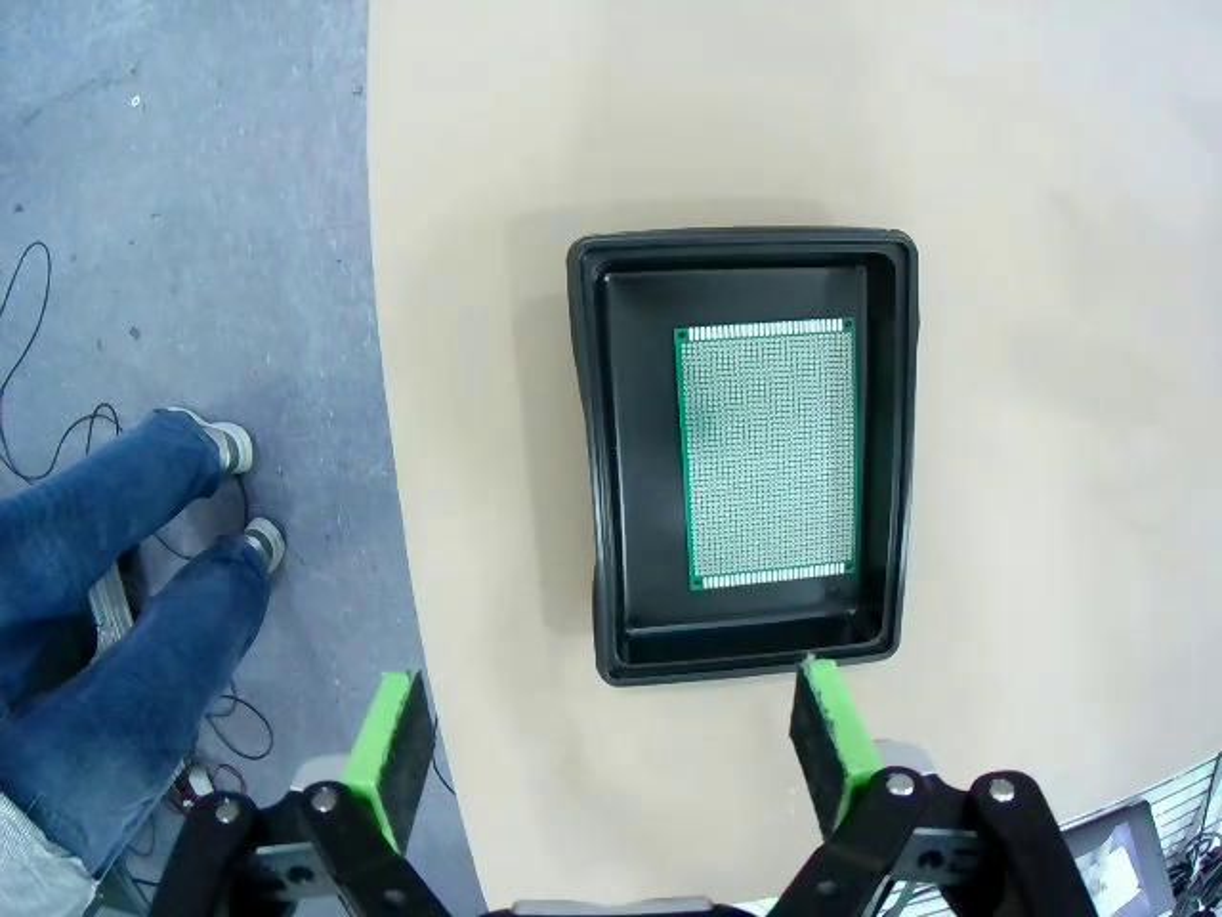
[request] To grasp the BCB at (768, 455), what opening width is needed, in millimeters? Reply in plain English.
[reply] The real-world width of the BCB at (768, 455) is close to 81 mm.
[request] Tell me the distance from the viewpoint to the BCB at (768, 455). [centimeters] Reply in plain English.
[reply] Measured from the camera, the BCB at (768, 455) is 29.7 cm away.
